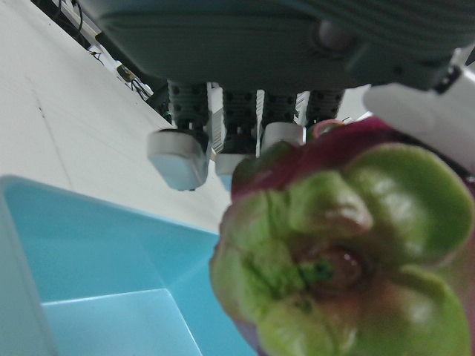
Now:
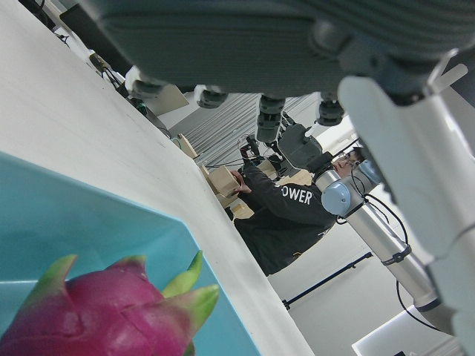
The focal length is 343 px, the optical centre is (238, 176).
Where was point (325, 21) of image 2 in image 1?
on the gripper
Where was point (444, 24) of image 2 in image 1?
on the gripper
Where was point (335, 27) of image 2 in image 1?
on the gripper
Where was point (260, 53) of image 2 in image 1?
on the gripper
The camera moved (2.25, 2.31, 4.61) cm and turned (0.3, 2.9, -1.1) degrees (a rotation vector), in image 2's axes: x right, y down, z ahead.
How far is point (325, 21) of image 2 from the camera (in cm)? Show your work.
Match in image 1: it moves with the camera, so can't triangulate
Depth by eye ≈ 7.3 cm
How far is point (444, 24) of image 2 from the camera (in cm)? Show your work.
Match in image 1: it moves with the camera, so can't triangulate
Depth by eye ≈ 6.5 cm
